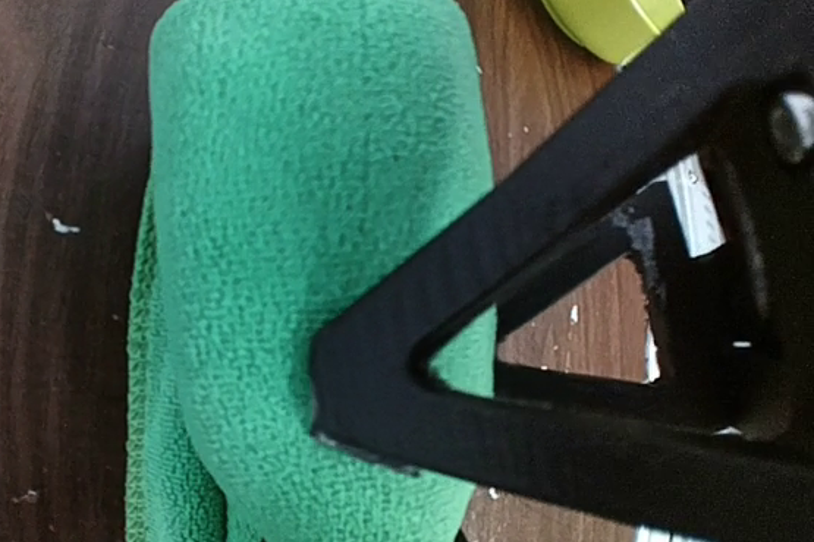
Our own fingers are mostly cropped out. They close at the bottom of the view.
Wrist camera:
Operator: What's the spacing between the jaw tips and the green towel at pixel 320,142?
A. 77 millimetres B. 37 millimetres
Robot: A
